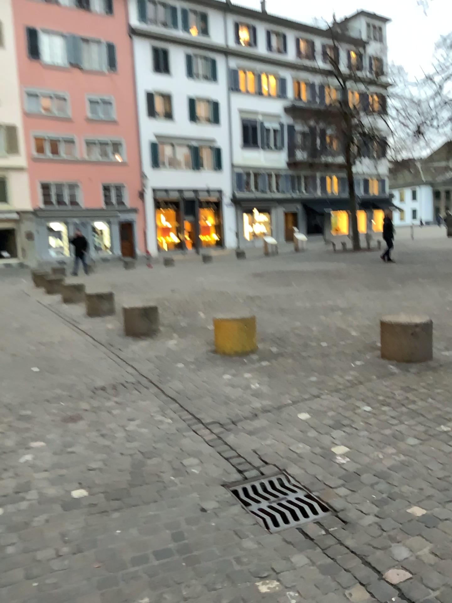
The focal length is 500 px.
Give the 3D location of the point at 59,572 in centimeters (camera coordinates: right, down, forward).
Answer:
(-68, 113, 204)

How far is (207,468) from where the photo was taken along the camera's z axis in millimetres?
2938

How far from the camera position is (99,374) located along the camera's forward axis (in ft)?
16.0

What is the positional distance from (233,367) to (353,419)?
5.13 ft

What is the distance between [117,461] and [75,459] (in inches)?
10.6

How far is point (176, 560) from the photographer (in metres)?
2.09

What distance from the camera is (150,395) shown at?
428 cm

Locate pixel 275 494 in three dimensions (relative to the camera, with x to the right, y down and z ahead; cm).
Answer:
(27, 105, 264)

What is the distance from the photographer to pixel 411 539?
7.11 feet

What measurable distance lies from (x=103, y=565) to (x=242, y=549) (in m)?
0.59

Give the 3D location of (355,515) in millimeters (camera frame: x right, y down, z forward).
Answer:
(624, 1056, 2396)

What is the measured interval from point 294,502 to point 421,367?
2423 millimetres

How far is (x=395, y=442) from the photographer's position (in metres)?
3.10

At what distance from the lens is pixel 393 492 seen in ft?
8.40

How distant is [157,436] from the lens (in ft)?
11.2

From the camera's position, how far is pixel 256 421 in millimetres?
3611
